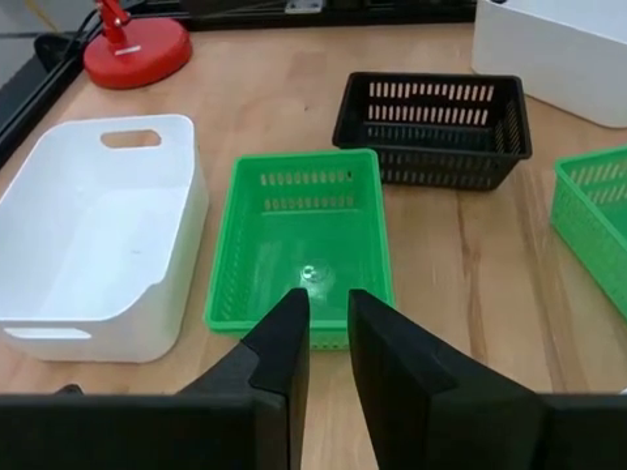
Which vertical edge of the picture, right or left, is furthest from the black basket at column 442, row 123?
Left
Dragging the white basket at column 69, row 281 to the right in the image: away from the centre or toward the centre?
Toward the centre
